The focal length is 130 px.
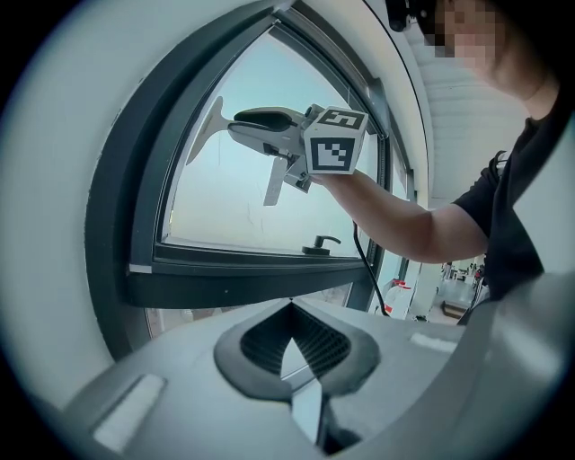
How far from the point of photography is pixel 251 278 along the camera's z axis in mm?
245

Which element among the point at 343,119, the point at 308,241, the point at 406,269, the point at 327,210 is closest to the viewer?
the point at 343,119

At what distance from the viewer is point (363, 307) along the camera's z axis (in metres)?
0.65

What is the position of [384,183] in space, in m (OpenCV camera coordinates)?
(0.522, -0.259, 0.650)

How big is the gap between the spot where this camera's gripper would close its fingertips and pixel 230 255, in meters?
0.17

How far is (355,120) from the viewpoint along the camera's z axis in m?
0.13

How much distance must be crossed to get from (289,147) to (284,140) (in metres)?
0.01

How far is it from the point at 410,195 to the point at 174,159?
2.73 meters

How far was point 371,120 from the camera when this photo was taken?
53.8cm

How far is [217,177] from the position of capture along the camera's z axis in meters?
0.25

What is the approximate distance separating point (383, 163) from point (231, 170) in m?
0.80

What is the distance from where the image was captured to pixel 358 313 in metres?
0.07

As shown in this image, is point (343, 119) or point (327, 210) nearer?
point (343, 119)

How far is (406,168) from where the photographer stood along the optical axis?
1.75 meters

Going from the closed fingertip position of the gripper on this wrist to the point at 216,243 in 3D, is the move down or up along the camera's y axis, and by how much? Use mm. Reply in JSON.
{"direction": "up", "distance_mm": 25}

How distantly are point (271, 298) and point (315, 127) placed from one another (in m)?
0.32

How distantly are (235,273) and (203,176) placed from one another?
0.661 ft

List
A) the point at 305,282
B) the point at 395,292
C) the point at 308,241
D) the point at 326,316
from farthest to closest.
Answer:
1. the point at 395,292
2. the point at 308,241
3. the point at 305,282
4. the point at 326,316

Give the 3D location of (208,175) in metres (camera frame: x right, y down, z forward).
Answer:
(-0.169, -0.111, 0.242)

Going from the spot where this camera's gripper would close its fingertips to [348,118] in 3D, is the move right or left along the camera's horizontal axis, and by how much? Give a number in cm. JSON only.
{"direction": "right", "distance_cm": 6.2}

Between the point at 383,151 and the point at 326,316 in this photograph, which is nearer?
the point at 326,316

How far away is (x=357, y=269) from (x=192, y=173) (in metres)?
0.64

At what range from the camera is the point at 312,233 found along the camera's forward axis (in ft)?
1.43

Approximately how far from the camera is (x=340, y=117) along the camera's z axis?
13.4cm

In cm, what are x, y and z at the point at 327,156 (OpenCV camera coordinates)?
(4.5, -9.1, 15.4)

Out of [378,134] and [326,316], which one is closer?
[326,316]

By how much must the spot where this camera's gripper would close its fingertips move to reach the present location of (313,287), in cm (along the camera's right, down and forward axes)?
(5.4, 11.3, 25.8)
